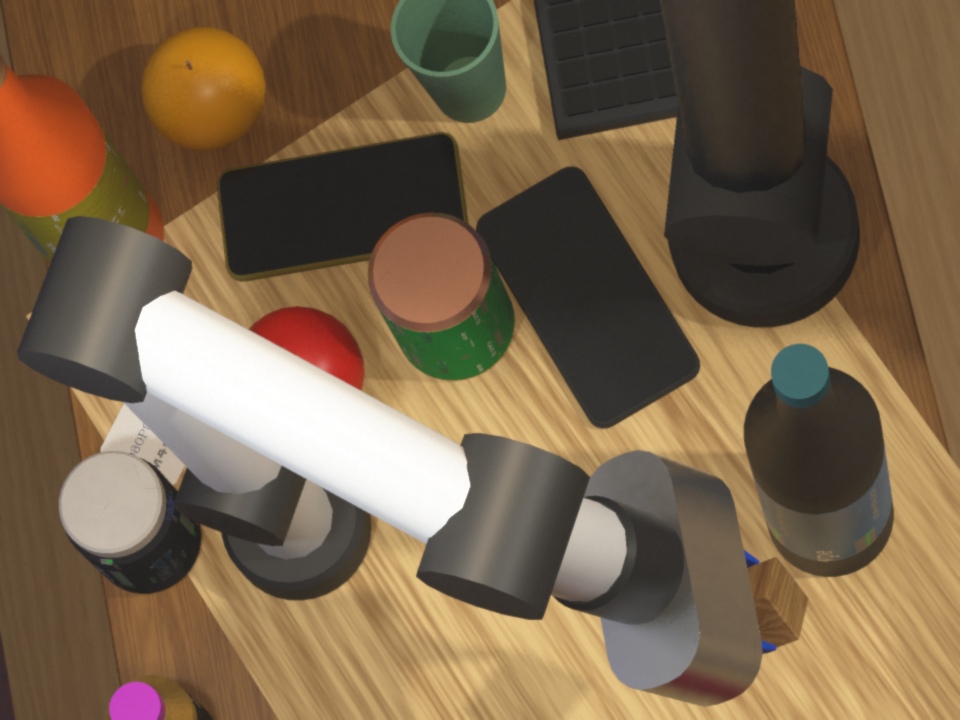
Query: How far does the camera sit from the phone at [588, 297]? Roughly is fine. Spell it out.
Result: seven feet
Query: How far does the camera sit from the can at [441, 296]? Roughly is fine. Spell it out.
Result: seven feet
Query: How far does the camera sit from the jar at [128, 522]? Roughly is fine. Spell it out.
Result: seven feet
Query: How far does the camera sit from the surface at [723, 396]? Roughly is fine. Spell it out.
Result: seven feet
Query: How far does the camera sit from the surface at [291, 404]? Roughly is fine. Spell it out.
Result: six feet
